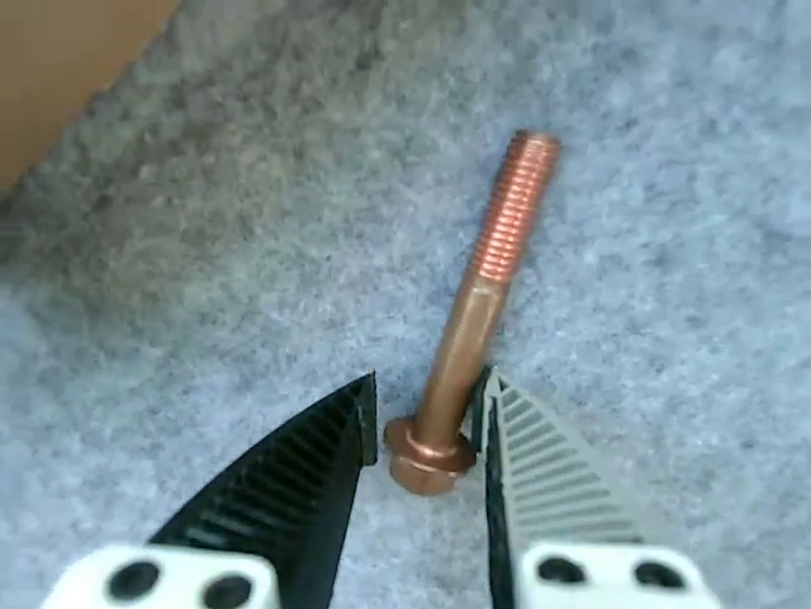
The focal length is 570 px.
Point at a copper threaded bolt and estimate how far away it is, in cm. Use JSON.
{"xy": [488, 292], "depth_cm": 10.8}
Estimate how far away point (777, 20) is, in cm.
9.4
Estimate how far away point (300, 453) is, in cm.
10.1
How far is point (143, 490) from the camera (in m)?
0.135
